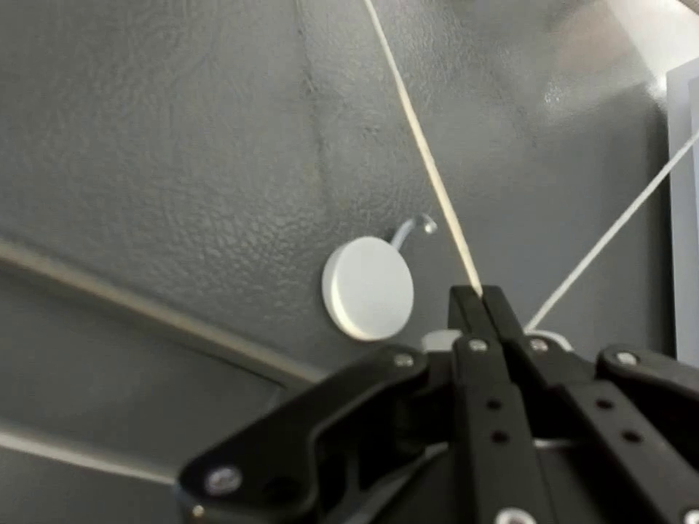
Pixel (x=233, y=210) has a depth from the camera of 15.6 centimeters.
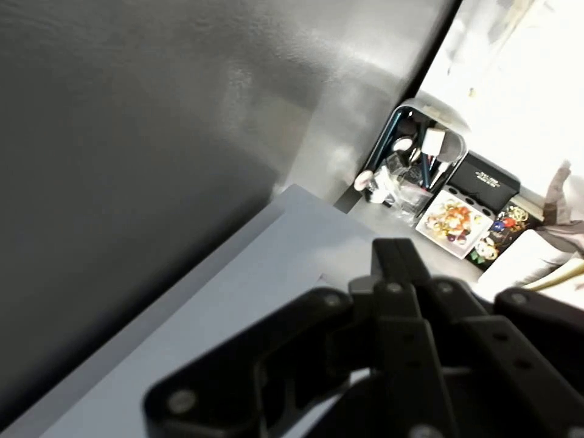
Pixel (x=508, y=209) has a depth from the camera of 78.2 centimeters.
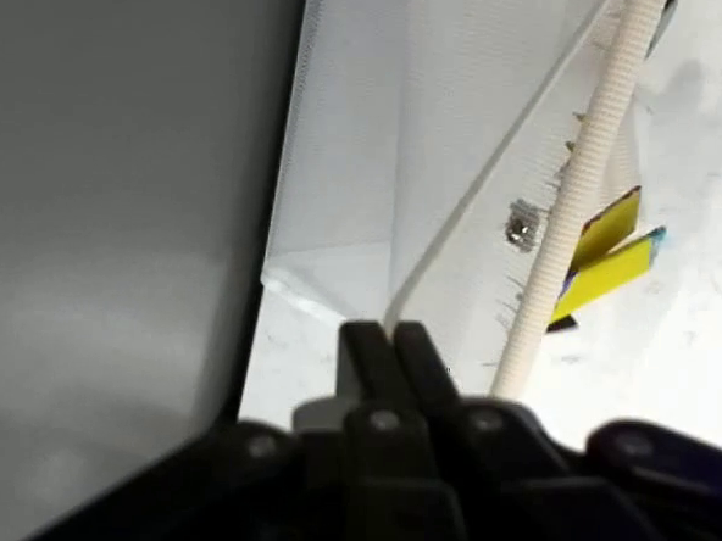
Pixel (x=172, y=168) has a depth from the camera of 45.7 centimeters.
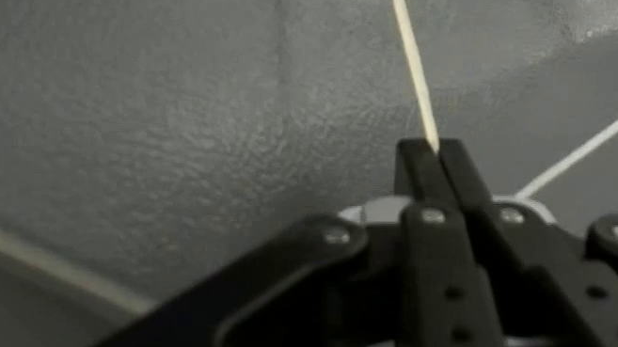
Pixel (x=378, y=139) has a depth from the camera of 19.7 centimeters.
